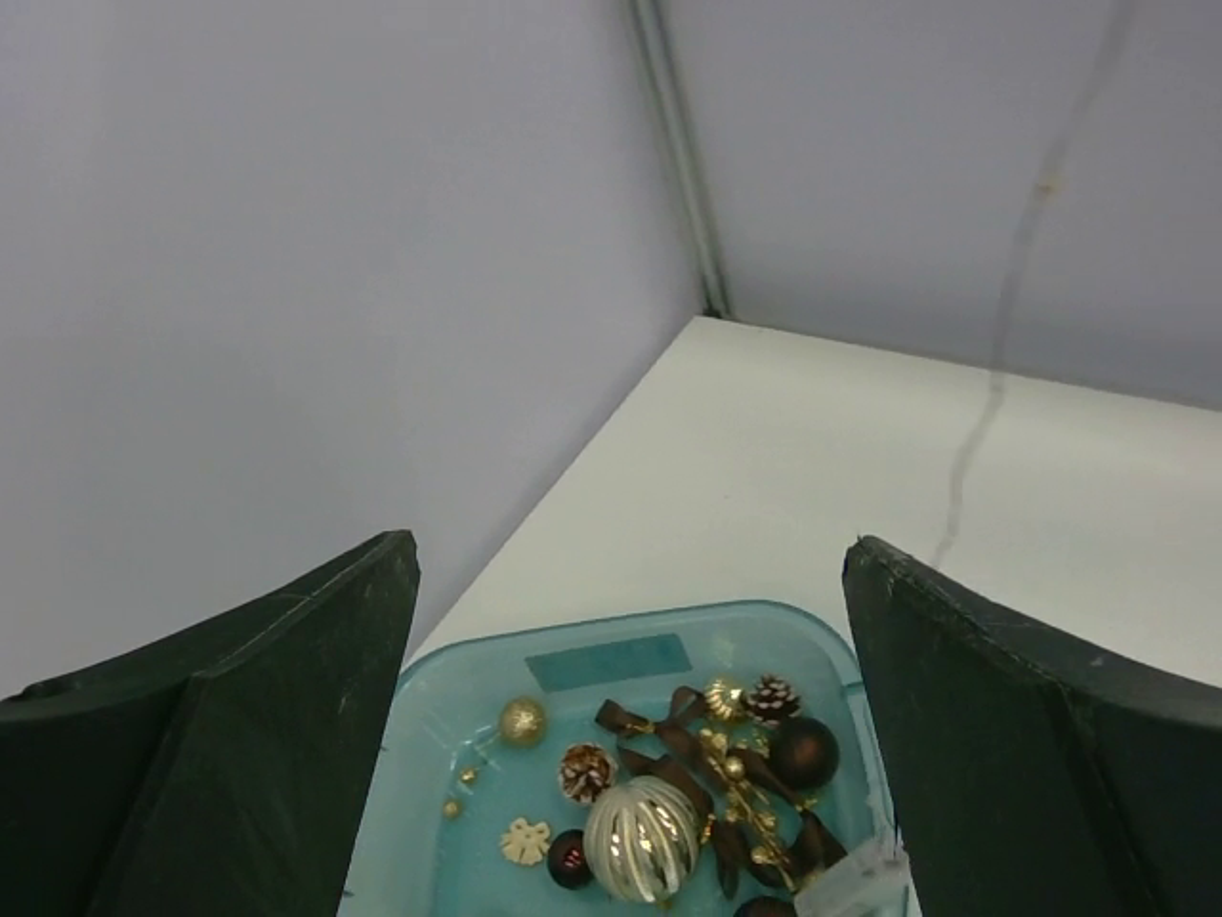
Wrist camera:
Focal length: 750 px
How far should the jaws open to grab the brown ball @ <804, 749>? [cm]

4.6 cm

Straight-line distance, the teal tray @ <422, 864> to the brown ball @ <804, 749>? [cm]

Estimated: 29.2 cm.

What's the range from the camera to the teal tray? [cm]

Depth: 54.5 cm.

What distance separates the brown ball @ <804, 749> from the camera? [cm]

About 49.8 cm.

